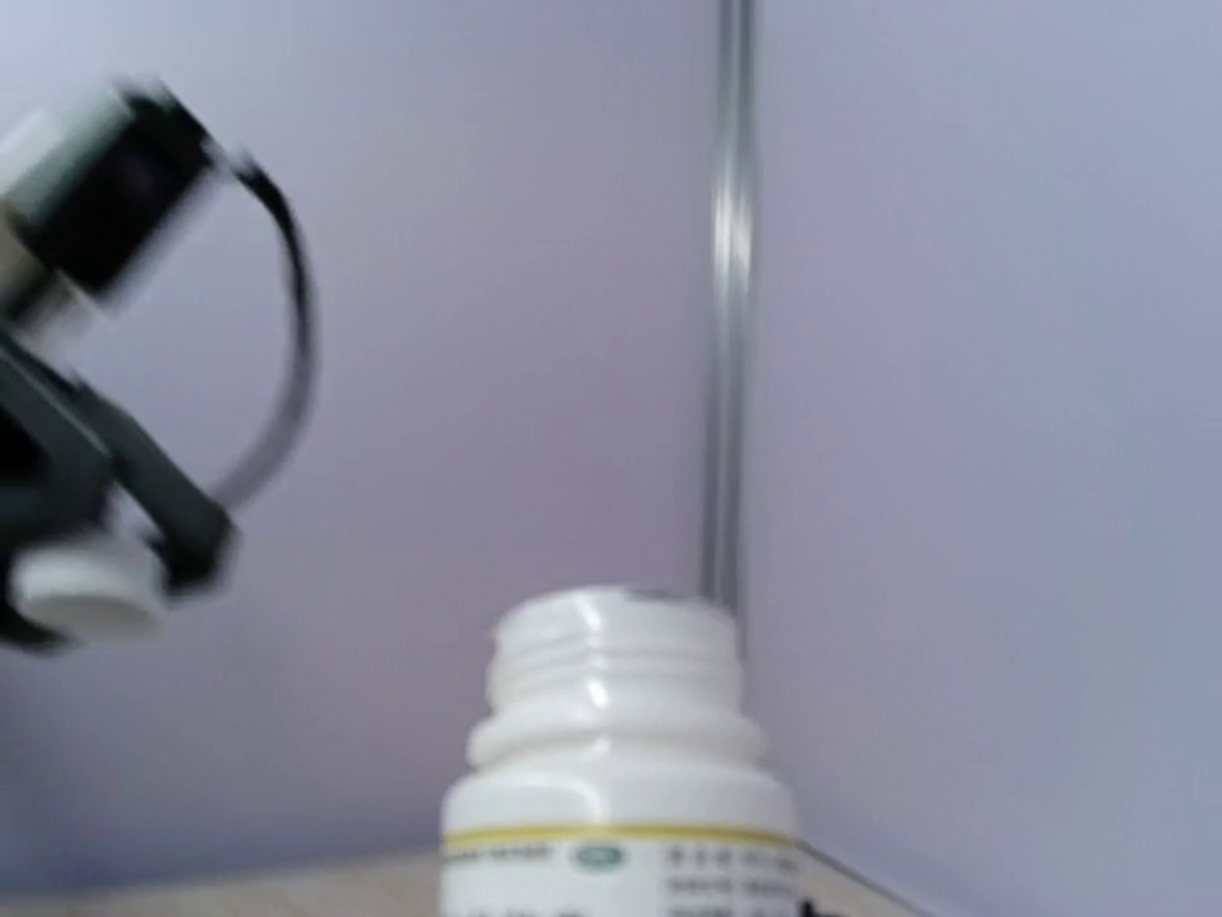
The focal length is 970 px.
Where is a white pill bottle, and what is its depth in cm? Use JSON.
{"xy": [621, 797], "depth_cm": 7.5}
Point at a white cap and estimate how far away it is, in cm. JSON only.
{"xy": [86, 587], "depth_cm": 16.8}
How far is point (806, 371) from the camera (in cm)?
87.3
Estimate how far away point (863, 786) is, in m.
0.788
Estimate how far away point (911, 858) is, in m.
0.733
